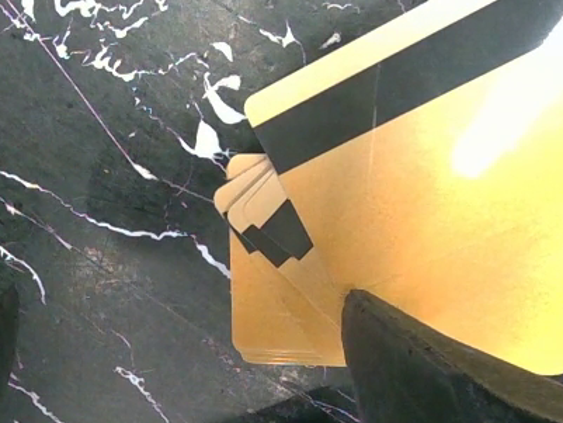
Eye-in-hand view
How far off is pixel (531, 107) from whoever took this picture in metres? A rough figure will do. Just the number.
0.14

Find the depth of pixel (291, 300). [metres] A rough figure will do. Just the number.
0.16

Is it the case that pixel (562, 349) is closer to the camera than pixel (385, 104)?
No

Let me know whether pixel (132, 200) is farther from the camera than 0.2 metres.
No

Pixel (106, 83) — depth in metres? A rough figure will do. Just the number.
0.16

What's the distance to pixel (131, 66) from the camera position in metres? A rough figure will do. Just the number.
0.16

